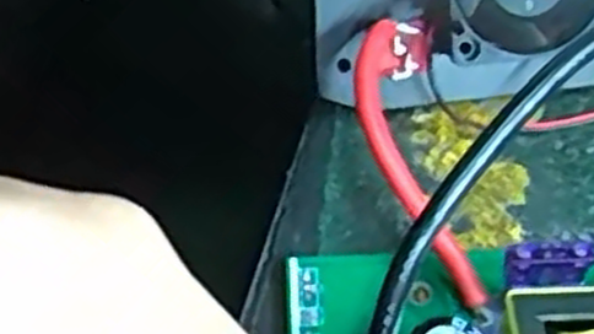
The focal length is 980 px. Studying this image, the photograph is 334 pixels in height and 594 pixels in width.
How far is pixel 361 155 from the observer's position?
253 millimetres

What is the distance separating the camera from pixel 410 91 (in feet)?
0.828

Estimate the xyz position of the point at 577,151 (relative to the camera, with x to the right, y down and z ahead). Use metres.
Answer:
(0.072, -0.004, 0.250)

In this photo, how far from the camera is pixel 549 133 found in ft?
0.825

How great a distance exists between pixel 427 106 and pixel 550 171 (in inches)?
1.38

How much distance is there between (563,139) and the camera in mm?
251

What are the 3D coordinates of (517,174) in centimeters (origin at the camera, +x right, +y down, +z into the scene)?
(5.5, 0.2, 24.4)

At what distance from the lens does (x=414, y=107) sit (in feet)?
0.834

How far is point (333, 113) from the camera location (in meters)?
0.256

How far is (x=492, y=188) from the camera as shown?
0.794 ft

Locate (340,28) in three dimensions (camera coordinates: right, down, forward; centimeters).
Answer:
(1.1, -3.5, 24.6)

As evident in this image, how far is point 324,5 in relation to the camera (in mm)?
244

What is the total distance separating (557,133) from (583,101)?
1.7cm

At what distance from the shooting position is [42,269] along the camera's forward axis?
4.17 inches
